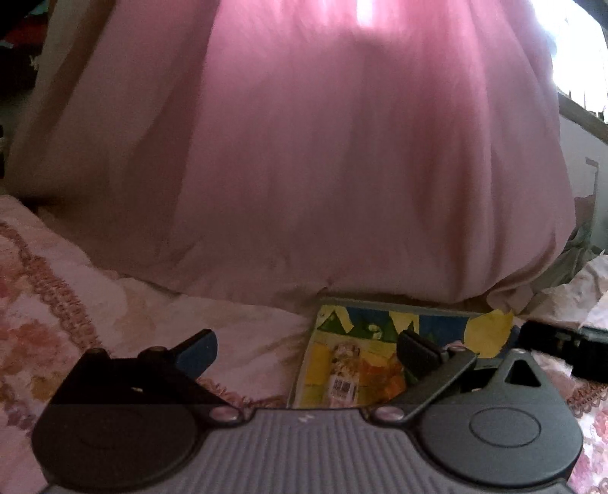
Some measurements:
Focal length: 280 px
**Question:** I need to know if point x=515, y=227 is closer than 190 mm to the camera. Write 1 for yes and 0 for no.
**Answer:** 0

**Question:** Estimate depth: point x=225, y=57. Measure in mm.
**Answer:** About 405 mm.

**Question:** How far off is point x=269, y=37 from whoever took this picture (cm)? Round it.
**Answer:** About 40 cm.

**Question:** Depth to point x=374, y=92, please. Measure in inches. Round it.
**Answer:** About 19 in.

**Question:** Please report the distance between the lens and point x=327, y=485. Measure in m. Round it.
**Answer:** About 0.04 m.

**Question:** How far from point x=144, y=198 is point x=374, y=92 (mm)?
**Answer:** About 550 mm.

